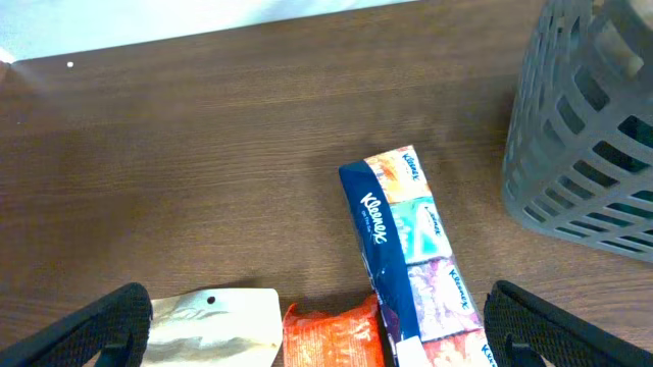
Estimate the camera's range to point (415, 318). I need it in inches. 9.5 inches.
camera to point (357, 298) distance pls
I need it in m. 0.309 metres.
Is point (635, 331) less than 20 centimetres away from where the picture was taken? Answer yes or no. No.
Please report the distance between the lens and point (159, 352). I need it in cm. 29.2 centimetres.
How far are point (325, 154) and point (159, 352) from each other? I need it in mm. 250 millimetres.
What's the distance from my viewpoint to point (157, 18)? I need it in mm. 468 millimetres.
